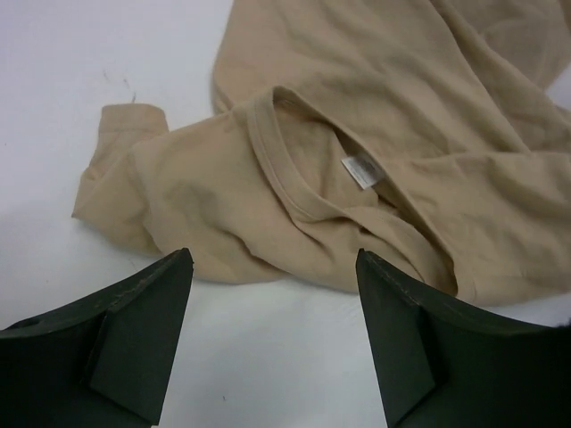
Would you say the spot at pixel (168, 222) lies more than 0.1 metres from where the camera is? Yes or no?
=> yes
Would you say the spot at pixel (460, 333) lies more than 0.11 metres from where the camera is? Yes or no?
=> no
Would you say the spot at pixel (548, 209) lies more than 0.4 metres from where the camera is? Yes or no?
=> no
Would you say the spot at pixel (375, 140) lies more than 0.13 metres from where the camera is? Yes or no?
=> yes
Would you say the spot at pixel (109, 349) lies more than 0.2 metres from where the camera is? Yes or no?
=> no
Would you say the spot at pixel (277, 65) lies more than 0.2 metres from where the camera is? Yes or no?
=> yes
